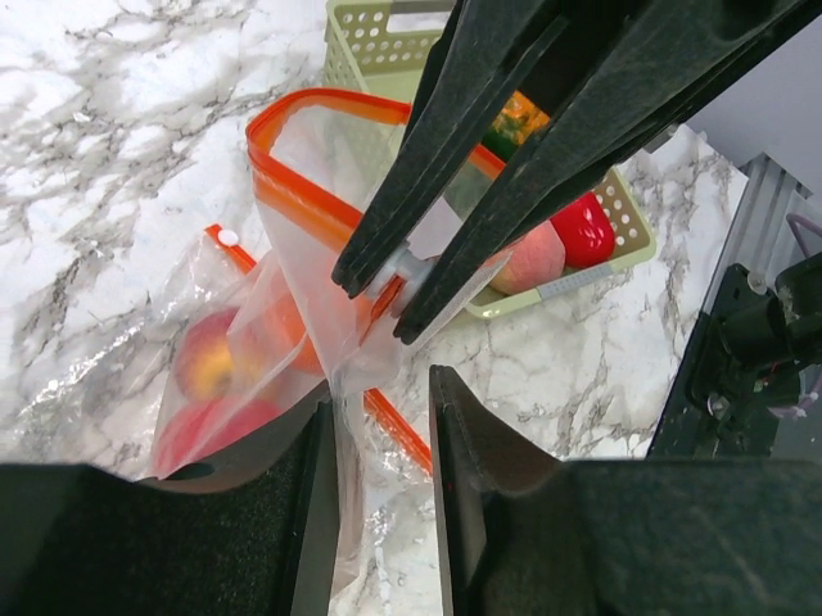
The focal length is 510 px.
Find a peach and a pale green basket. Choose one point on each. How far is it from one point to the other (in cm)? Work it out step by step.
Peach: pixel (534, 263), depth ~ 41.4 cm
Pale green basket: pixel (369, 58), depth ~ 47.9 cm
Offset across the image ~ 24.8 cm
Depth offset = 47.9 - 41.4 = 6.5 cm
Straight-line distance = sqrt(offset across the image**2 + depth offset**2) = sqrt(24.8**2 + 6.5**2) = 25.6 cm
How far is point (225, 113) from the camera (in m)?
0.437
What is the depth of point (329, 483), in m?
0.102
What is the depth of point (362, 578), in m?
0.354
